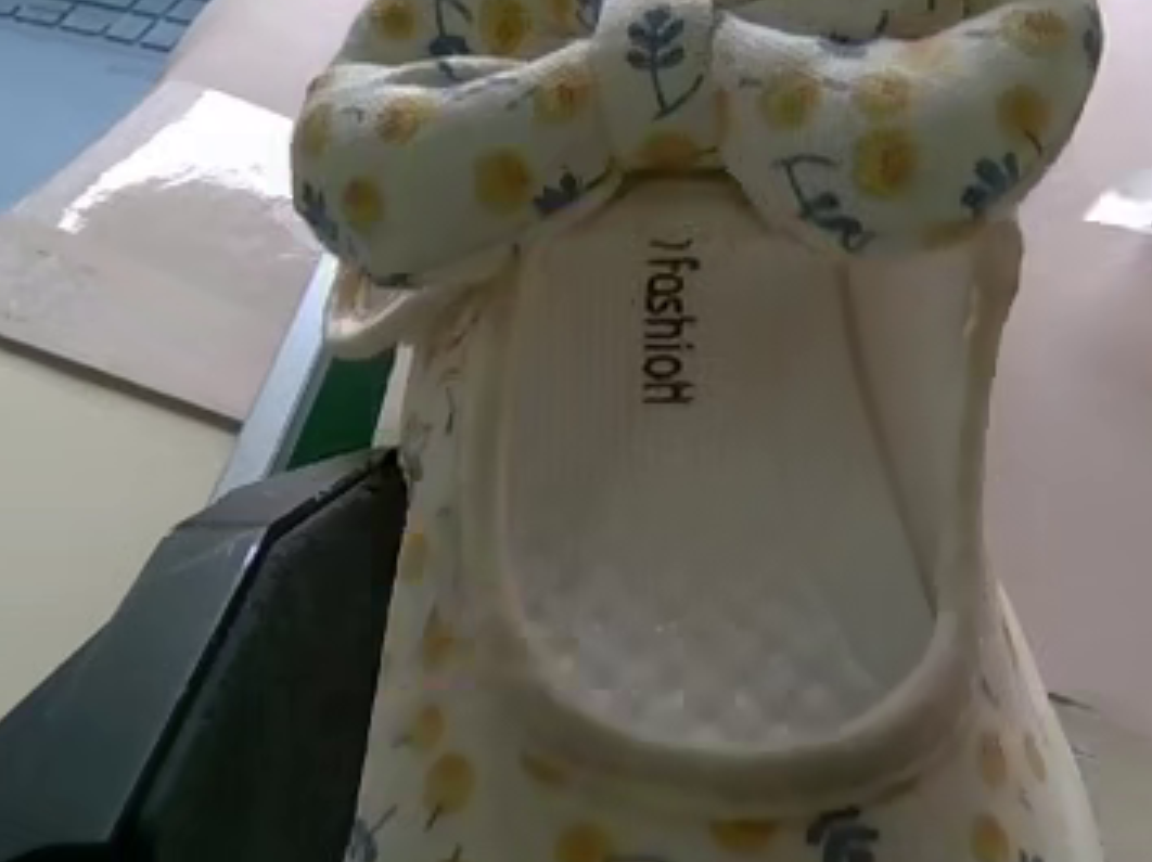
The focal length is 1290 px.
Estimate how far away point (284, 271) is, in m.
0.256
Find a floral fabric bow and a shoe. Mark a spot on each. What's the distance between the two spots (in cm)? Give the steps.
Floral fabric bow: at (883, 53), depth ≈ 11.4 cm
Shoe: at (724, 850), depth ≈ 11.0 cm
Difference in the image plane ≈ 7.1 cm
Depth difference = 11.4 - 11.0 = 0.4 cm
Total distance = sqrt(difference in the image plane^2 + depth difference^2) = sqrt(7.1^2 + 0.4^2) = 7.1 cm
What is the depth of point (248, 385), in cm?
23.2
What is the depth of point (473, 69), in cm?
12.1
